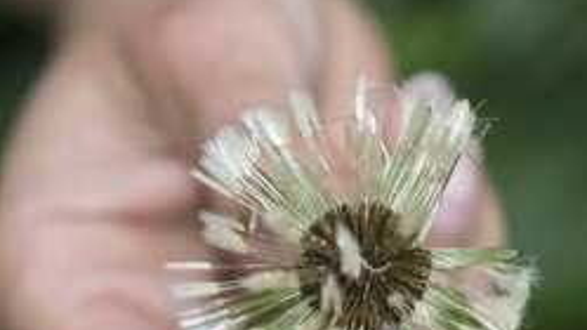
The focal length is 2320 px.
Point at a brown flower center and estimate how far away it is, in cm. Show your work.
Position in the image: (366, 276)
Edge pixels: (307, 229), (413, 305)
Apparent size = √((413 - 307)² + (305 - 229)²) = 130 px
Real size ≈ 1.2 cm
Distance from the camera = focal length × real size / apparent size = 2320 × 1.2 / 130 = 21.4 cm
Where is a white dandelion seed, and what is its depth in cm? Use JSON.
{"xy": [340, 260], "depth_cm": 21.2}
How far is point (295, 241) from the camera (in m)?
0.21
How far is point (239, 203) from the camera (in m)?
0.22
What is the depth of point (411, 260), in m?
0.22
